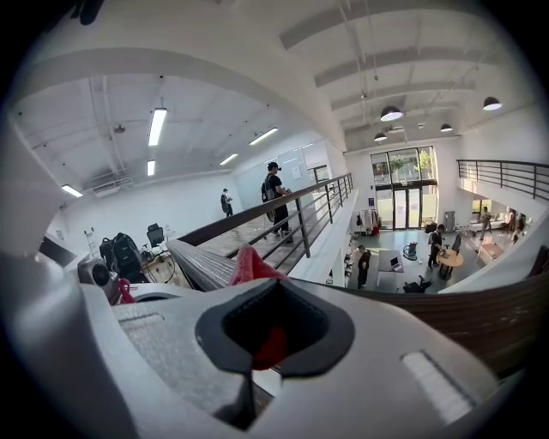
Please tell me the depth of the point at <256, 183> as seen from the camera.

18.6 ft

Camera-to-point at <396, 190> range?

16.8 ft

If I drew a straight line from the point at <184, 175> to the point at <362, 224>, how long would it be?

29.1 ft

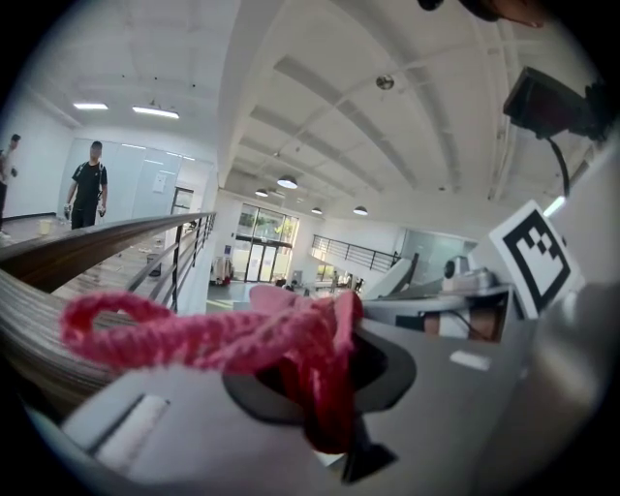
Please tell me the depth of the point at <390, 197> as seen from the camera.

17.3 ft

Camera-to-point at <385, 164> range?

12.6 ft

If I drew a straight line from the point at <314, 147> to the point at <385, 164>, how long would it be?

7.1 ft

